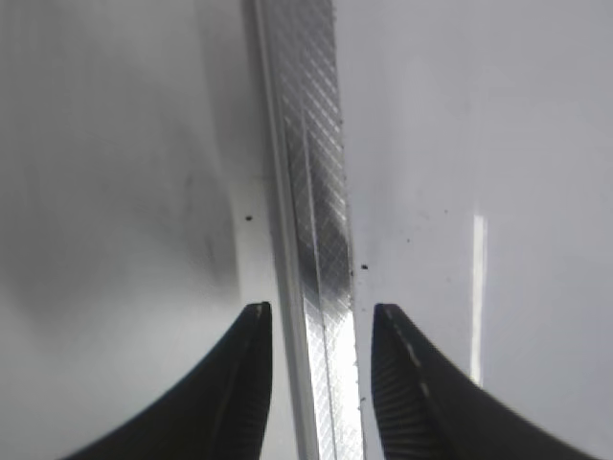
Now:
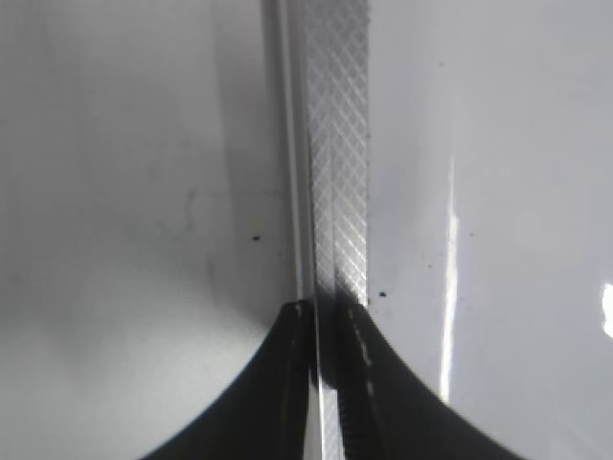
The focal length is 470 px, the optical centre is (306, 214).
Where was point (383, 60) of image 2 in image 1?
[354, 56]
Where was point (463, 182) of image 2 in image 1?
[434, 164]
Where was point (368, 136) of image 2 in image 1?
[341, 122]
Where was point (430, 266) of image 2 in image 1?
[408, 243]
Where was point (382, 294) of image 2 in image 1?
[364, 267]
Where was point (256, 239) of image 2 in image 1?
[248, 219]
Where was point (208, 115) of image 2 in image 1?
[200, 107]
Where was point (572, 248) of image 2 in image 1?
[544, 226]
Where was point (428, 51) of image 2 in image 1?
[395, 46]
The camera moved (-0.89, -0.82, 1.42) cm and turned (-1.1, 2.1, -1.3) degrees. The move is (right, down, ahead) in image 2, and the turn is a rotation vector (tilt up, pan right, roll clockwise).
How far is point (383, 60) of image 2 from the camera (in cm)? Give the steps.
In image 1: (354, 56)
Lens distortion: small
With the camera's turn undone = (354, 56) rotated by (1.1, -2.1, 1.3) degrees = (341, 47)
Parallax in x = 341 - 383 = -42 px
Pixels from centre = 341 - 306 = 35 px
Depth = (focal length * move right - pixels from centre * move ahead) / parallax = (470 * (-0.89) - 35 * 1.42) / (-42) = (-418.3 - 49.7) / (-42) = -468 / (-42) = 11.1 cm
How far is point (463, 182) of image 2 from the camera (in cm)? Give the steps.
In image 1: (434, 164)
Lens distortion: small
With the camera's turn undone = (434, 164) rotated by (1.1, -2.1, 1.3) degrees = (417, 158)
Parallax in x = 417 - 463 = -46 px
Pixels from centre = 417 - 306 = 111 px
Depth = (focal length * move right - pixels from centre * move ahead) / parallax = (470 * (-0.89) - 111 * 1.42) / (-46) = (-418.3 - 157.62) / (-46) = -575.92 / (-46) = 12.5 cm
